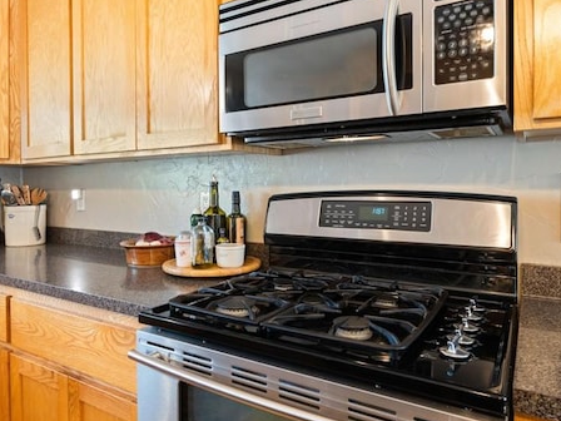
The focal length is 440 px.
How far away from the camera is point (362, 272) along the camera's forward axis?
1410 mm

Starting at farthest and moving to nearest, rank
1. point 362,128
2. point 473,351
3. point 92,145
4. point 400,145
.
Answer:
point 92,145 → point 400,145 → point 362,128 → point 473,351

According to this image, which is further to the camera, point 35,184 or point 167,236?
point 35,184

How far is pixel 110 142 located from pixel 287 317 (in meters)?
1.13

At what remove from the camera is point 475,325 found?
38.5 inches

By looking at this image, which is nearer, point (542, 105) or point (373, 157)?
point (542, 105)

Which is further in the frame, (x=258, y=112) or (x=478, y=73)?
(x=258, y=112)

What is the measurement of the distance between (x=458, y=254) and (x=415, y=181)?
0.27 m

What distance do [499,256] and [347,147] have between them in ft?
1.91

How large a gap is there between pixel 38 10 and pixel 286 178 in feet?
4.66

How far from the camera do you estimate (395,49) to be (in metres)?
1.09

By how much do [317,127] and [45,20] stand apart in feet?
4.88

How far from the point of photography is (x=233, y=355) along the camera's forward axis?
0.94 m

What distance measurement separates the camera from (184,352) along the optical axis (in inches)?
40.0

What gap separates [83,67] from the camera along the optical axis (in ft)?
5.89

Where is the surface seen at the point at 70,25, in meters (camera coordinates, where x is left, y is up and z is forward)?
(0.90, 0.79, 1.83)

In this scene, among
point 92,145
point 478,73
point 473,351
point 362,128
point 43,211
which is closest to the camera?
point 473,351

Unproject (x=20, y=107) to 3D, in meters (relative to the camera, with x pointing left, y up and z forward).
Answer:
(1.25, 0.50, 2.08)

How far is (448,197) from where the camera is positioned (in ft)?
4.26

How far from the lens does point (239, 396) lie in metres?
0.90

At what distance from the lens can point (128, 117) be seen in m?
1.65

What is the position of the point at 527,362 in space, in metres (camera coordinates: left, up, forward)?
(-0.43, -0.27, 0.81)

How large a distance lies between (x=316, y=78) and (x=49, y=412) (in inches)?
53.3
